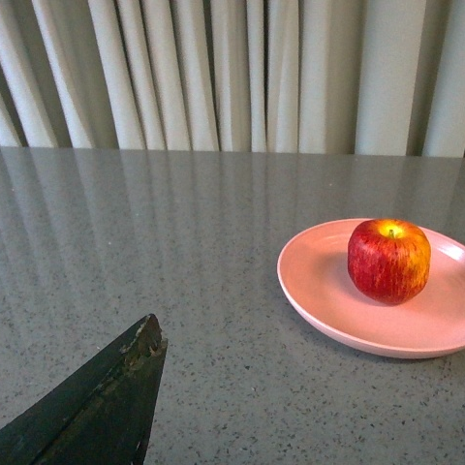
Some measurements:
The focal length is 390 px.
Estimate how far the apple seen at (388,262) sits to the left or right of the gripper tips.
Answer: Right 7.6 centimeters
Estimate how far the plate seen at (442,322) sits to the left or right of the gripper tips.
Answer: Right 12.4 centimeters
how far ahead of the gripper tips is the apple seen at (388,262) along its axis
Answer: 17.7 centimeters
From what the wrist cam shows, up or down to be dead-on the plate seen at (442,322)?
Answer: Down
Along the approach direction, how far is the plate seen at (442,322) past the fingertips?
Answer: 16.3 centimeters
